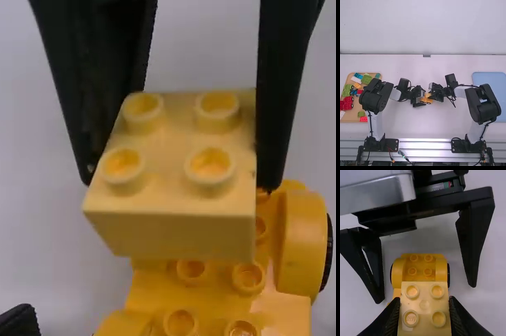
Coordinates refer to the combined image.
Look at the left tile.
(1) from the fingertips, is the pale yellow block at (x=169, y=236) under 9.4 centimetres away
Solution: yep
